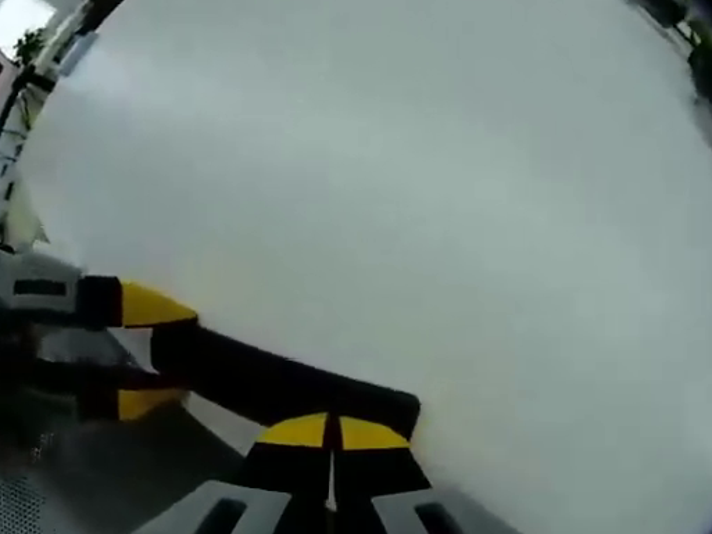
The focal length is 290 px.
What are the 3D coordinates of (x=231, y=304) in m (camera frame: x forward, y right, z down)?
(0.145, -0.066, 0.020)

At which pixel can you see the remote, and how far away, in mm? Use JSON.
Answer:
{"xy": [260, 379], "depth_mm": 131}

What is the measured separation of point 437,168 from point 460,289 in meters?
0.06

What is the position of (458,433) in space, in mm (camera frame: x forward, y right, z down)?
(121, 52, 80)

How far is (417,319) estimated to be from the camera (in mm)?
131

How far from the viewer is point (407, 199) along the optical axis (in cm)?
13.8

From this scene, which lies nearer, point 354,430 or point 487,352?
point 354,430

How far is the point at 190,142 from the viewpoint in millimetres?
164

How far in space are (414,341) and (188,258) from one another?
13.3cm

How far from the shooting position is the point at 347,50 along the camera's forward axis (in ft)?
0.51

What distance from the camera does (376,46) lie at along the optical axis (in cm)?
15.3

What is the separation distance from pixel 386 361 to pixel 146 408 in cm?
13.0

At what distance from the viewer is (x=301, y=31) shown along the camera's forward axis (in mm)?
164

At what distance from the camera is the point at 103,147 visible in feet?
0.61

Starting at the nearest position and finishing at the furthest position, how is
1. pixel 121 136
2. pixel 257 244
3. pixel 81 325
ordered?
pixel 81 325, pixel 257 244, pixel 121 136

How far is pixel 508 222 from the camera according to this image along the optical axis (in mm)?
130

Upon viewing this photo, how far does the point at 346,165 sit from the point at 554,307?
5.04 inches

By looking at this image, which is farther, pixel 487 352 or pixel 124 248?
pixel 124 248
